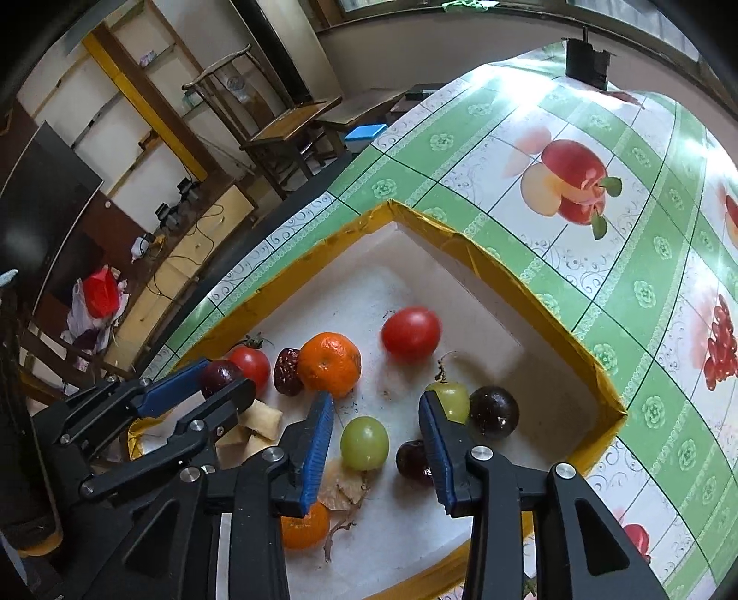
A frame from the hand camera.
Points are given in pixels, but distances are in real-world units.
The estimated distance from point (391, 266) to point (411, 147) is 5 inches.
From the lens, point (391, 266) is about 7 inches away.
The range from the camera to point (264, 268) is 9 inches.
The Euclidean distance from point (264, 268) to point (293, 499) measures 8 inches.
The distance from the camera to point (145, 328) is 54 inches.
